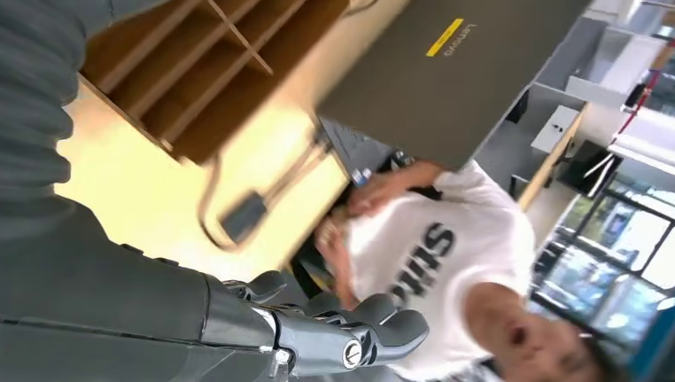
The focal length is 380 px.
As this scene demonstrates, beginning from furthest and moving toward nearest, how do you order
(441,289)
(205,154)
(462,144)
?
(441,289), (462,144), (205,154)

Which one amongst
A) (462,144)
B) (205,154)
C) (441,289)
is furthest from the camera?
(441,289)

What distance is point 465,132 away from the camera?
0.428 metres

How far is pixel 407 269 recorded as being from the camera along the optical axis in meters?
0.817

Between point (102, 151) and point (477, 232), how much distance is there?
2.188ft

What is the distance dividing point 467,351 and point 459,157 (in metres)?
0.481

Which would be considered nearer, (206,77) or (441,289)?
(206,77)

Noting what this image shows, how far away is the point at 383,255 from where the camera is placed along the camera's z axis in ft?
2.787

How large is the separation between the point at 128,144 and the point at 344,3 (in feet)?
0.840

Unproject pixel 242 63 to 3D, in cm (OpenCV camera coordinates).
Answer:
(-7.9, -10.5, 31.6)

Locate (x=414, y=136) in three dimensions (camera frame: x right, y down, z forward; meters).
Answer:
(0.091, -0.065, 0.458)

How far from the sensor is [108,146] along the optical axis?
1.225ft

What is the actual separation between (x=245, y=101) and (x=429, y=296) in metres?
0.604

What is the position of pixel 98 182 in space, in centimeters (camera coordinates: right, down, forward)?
(-24.4, -0.9, 38.2)

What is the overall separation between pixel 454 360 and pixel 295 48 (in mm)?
667

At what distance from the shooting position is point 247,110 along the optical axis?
0.313 meters

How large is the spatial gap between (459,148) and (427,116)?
6.8 cm

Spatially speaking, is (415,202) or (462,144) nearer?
(462,144)

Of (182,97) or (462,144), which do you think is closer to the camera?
(182,97)

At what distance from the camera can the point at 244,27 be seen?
1.075 ft

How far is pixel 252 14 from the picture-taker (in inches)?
13.10

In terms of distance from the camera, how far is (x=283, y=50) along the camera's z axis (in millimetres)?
336

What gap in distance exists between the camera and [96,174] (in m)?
0.377
